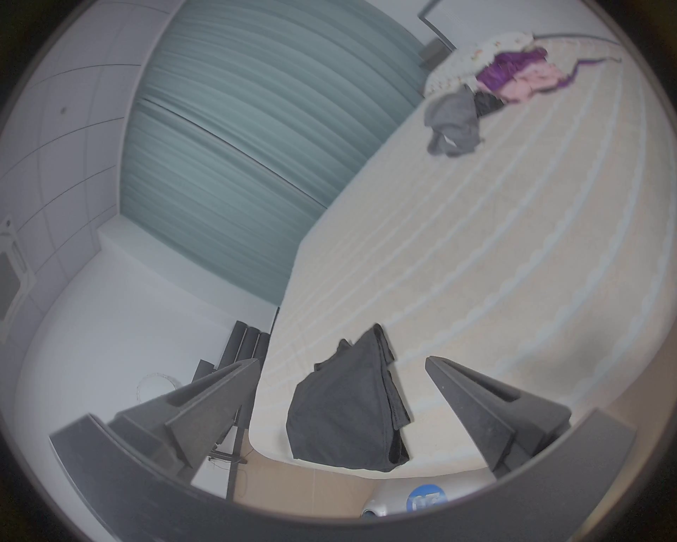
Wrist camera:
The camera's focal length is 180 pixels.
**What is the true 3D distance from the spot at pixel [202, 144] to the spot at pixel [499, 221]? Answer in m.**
~2.12 m

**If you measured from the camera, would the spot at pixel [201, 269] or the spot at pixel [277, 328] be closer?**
the spot at pixel [277, 328]

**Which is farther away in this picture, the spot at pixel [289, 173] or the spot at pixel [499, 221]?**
the spot at pixel [289, 173]

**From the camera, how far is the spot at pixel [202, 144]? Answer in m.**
~1.23 m

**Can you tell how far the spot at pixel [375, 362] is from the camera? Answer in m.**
~0.29 m

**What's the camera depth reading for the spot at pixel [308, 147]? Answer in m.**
~1.35 m

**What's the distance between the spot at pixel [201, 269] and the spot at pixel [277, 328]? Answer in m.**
~2.03 m

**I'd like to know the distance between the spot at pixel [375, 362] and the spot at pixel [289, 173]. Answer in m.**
~1.66 m

